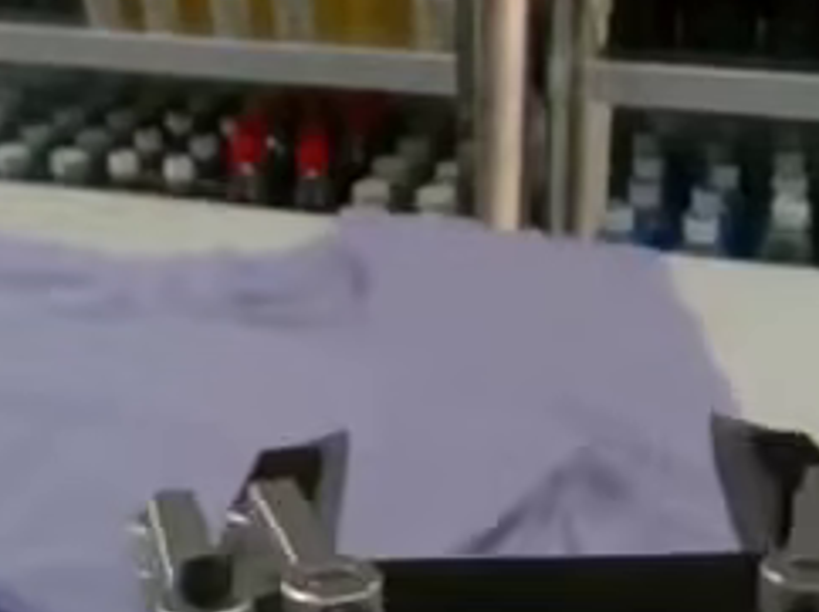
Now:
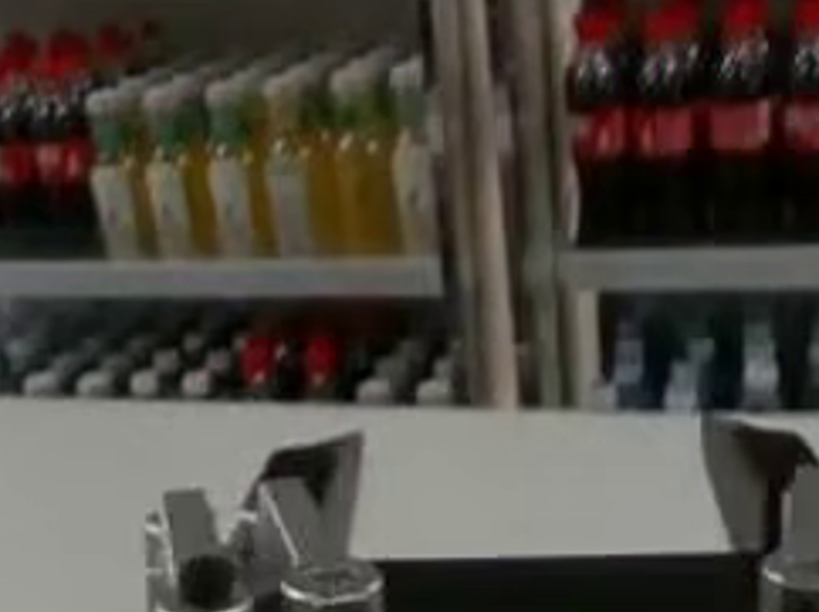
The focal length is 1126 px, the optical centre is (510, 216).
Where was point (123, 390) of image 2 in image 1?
[100, 171]
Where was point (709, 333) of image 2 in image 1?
[734, 159]
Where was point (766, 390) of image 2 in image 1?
[795, 227]
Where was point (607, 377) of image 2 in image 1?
[621, 198]
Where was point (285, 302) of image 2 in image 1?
[280, 89]
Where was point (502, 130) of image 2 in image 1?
out of view
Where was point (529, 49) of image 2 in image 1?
out of view
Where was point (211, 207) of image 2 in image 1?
out of view
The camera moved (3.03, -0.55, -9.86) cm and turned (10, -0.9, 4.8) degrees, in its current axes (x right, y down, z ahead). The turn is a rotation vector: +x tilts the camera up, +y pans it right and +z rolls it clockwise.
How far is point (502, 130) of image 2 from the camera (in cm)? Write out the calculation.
Same point in image 1: out of view, so can't triangulate
Estimated depth ~ 105.6 cm
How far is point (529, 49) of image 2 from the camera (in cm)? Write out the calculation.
Same point in image 1: out of view, so can't triangulate
Estimated depth ~ 109.9 cm
